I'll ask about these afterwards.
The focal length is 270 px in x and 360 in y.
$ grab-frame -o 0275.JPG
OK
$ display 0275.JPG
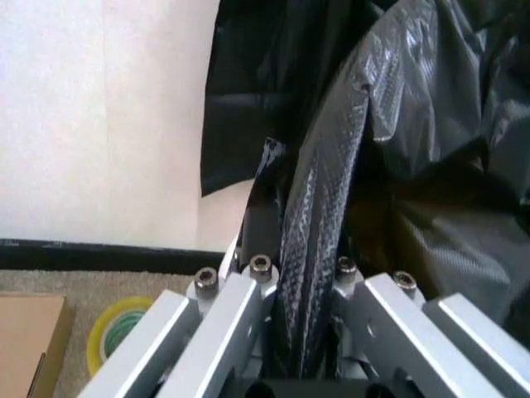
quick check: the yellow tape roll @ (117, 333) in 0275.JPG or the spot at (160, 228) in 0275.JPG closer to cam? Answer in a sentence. The yellow tape roll @ (117, 333) in 0275.JPG is nearer the lens.
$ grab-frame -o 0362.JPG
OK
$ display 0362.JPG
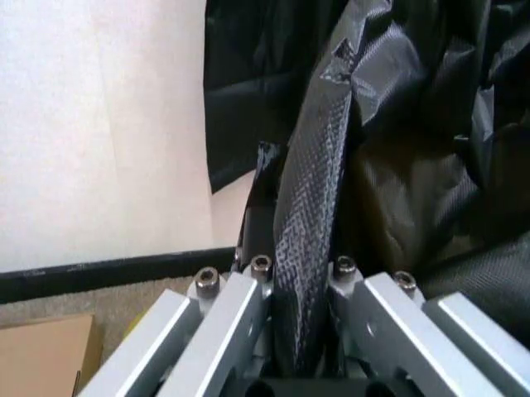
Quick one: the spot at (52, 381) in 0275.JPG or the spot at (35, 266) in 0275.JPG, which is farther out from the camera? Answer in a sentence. It would be the spot at (35, 266) in 0275.JPG.
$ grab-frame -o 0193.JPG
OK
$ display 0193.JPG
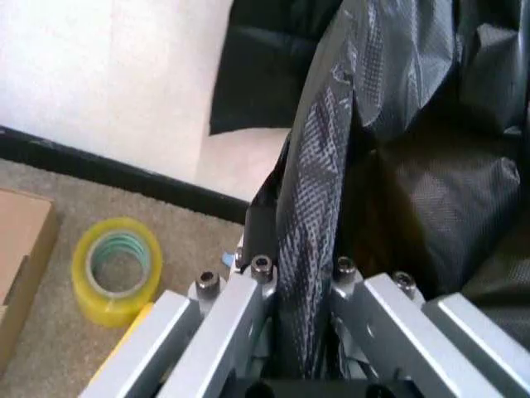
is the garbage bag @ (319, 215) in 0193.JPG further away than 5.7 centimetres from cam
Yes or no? yes
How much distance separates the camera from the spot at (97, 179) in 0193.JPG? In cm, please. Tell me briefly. About 47.5 centimetres.
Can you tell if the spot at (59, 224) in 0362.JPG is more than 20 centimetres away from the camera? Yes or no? yes
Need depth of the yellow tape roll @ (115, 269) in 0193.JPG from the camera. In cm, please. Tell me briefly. Approximately 42.6 centimetres.
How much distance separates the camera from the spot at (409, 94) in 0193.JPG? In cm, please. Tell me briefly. Roughly 11.8 centimetres.
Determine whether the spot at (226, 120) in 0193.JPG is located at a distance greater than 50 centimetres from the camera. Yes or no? no
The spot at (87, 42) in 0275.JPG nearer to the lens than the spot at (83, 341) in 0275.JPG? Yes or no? yes
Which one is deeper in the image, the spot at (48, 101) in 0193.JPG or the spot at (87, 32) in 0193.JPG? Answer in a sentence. The spot at (48, 101) in 0193.JPG is further away.
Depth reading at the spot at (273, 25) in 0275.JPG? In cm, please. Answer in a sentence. That's 33.2 centimetres.
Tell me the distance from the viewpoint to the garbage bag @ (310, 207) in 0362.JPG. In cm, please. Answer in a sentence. It's 9.2 centimetres away.
